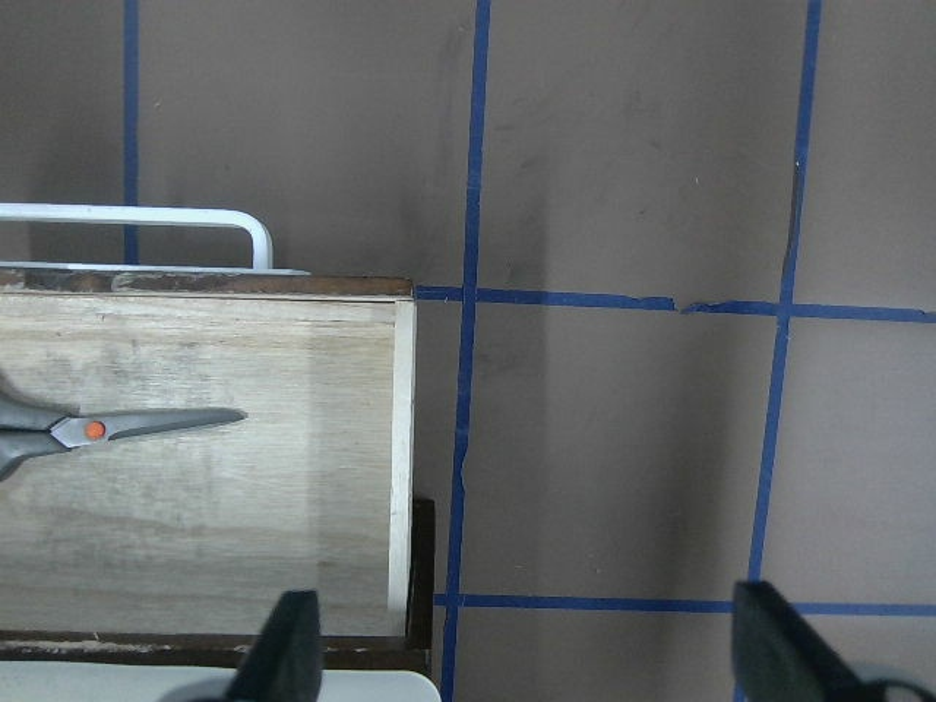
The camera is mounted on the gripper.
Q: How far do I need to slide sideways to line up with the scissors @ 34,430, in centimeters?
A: I'd say 25.8 cm to the left.
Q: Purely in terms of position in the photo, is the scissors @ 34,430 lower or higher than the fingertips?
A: The scissors @ 34,430 is higher in the photo.
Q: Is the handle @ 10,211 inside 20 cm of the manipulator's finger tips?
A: no
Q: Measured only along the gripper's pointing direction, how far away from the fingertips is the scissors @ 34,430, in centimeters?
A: Approx. 21.6 cm.
